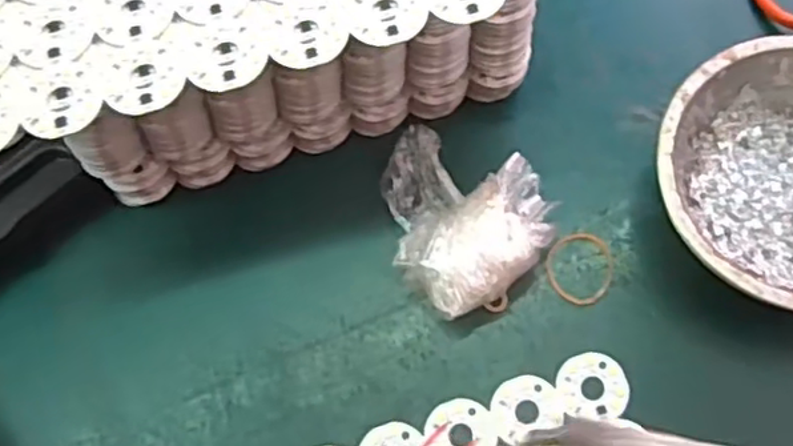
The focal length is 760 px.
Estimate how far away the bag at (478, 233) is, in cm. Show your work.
Endpoints: (436, 134), (436, 313)
Real size ≈ 8.4 cm
Size in pixels = 313 - 134 = 179 px
Distance = focal length × real size / size in pixels = 760 × 8.4 / 179 = 35.7 cm
